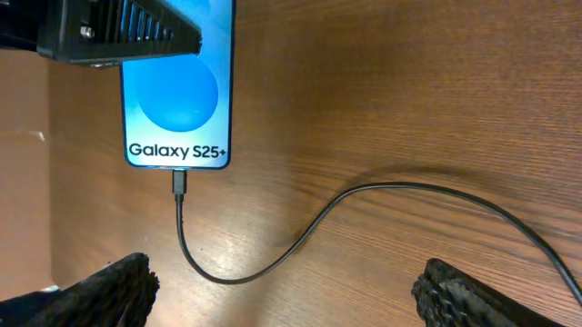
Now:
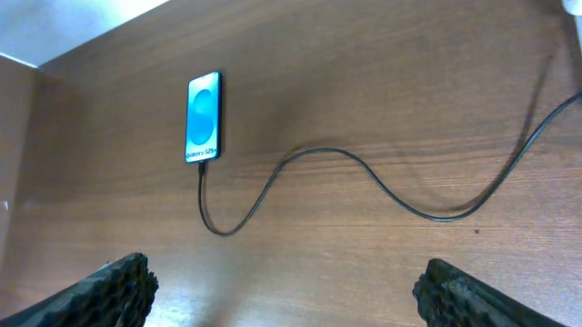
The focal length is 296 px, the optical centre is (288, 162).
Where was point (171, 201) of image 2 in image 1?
[203, 191]
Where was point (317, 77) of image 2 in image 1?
[495, 23]
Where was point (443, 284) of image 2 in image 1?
on the gripper
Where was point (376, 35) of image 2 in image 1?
out of view
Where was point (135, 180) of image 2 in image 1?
hidden
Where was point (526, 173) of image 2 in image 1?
out of view
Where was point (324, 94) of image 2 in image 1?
[505, 67]
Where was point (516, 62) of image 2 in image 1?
out of view
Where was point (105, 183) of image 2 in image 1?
hidden
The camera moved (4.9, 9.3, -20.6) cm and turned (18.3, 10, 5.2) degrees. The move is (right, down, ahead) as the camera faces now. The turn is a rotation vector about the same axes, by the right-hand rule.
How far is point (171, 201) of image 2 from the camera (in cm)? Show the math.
Same point in image 1: (203, 191)
Lens distortion: small
Corrected for the turn = (203, 191) rotated by (-18.3, -10, -5.2) degrees = (140, 311)
Shift in y = 311 − 201 = 110 px
Pixels from centre = 311 − 162 = 149 px
Depth = (focal length × move down − pixels from centre × move ahead) ÷ shift = (296 × 9.3 − 149 × (-20.6)) ÷ 110 = (2752.8 − (-3069.4)) ÷ 110 = 5822.2 ÷ 110 = 52.9 cm
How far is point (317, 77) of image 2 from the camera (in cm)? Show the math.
Same point in image 1: (495, 23)
Lens distortion: small
Corrected for the turn = (495, 23) rotated by (-18.3, -10, -5.2) degrees = (405, 121)
Shift in x = 405 − 317 = 88 px
Pixels from centre = 405 − 288 = 117 px
Depth = (focal length × move right − pixels from centre × move ahead) ÷ shift = (296 × 4.9 − 117 × (-20.6)) ÷ 88 = (1450.4 − (-2410.2)) ÷ 88 = 3860.6 ÷ 88 = 43.9 cm
